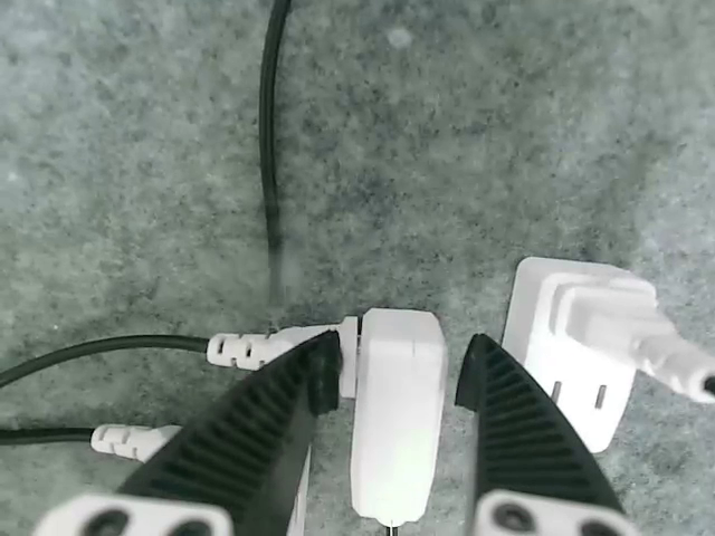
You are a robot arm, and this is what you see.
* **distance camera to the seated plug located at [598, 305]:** 111 mm
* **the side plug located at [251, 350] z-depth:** 133 mm
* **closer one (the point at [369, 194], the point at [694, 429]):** the point at [369, 194]
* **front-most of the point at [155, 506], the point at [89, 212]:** the point at [155, 506]
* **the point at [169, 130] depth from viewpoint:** 121 mm
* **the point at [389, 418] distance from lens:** 127 mm
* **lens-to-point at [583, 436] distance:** 131 mm
